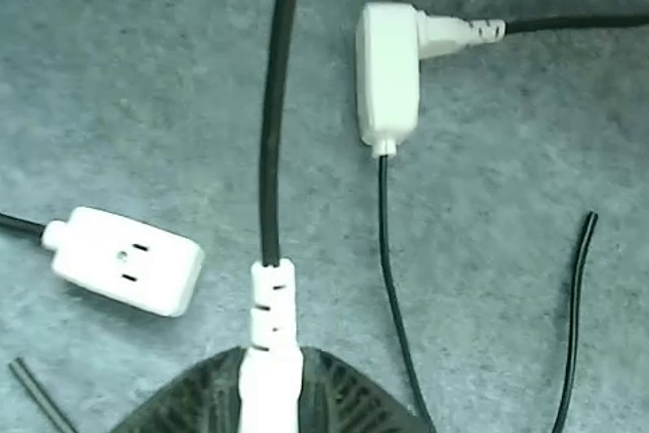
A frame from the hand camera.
Is it false or true that the white plug lies on the side of the white socket opposite the right?
false
Which way would a fan aimed from the white plug at the white socket push the air, left or right as seen by the camera?
left
A gripper starting at the camera moves straight at a fixed speed. Which of the white plug or the white socket takes more time to reach?
the white socket
Sweeping a ruler's edge top-to-bottom across the picture, which object does it meet first, the white socket or the white plug?
the white socket
